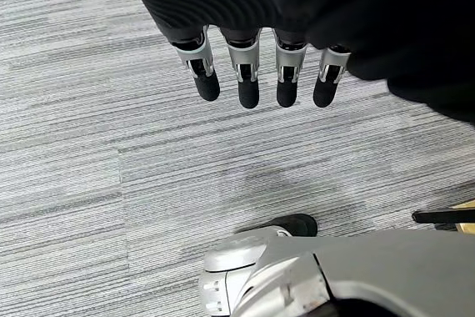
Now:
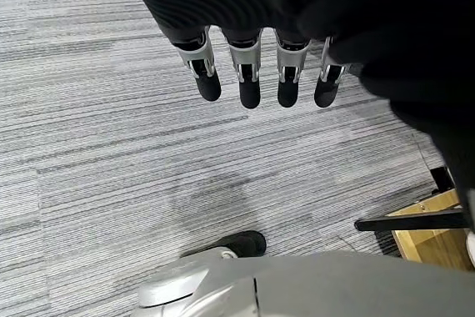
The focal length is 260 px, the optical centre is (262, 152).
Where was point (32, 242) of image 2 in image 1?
[115, 210]
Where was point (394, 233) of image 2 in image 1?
[458, 226]
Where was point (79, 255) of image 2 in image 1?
[152, 224]
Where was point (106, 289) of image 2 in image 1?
[174, 256]
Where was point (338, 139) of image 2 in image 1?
[396, 126]
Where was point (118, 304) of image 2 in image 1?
[184, 270]
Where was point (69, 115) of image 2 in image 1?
[143, 102]
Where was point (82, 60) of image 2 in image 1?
[152, 52]
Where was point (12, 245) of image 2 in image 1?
[99, 212]
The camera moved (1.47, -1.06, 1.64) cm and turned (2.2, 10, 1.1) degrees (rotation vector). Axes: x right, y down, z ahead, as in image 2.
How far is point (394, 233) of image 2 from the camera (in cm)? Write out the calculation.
Match in image 1: (458, 226)
Lens distortion: small
Without the rotation = (458, 226) rotated by (-2.2, -10, -1.1) degrees = (397, 226)
Parallax in y = 226 - 233 = -7 px, too small to triangulate
Depth by eye ≈ 52.3 cm
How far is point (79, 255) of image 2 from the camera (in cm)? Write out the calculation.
Match in image 1: (152, 224)
Lens distortion: small
Without the rotation = (152, 224) rotated by (-2.2, -10, -1.1) degrees = (93, 245)
Parallax in x = 93 - 79 = 14 px
Pixels from centre = 93 - 262 = -169 px
Depth = (focal length · move right - pixels from centre · move ahead) / parallax = (260 · 1.47 - (-169) · 1.64) / 14 = (382.2 - (-277.16)) / 14 = 659.36 / 14 = 47.1 cm
